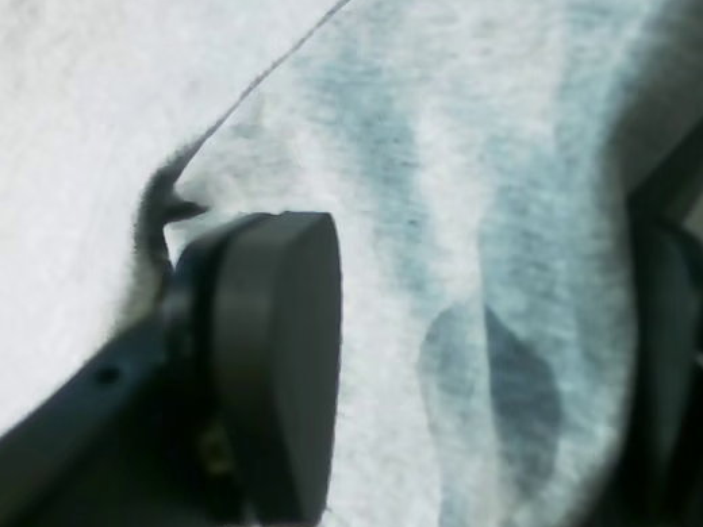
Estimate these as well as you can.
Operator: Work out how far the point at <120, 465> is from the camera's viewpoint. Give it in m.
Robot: I'd say 0.079 m.
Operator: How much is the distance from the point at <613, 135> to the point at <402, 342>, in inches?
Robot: Roughly 2.2 in in a straight line.
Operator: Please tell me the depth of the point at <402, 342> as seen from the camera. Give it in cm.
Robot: 13.9 cm.
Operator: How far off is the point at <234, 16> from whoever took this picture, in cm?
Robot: 23.4 cm, roughly.
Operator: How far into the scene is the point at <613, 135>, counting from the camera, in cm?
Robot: The point at <613, 135> sits about 10.5 cm away.
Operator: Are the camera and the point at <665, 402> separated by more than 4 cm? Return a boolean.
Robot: true
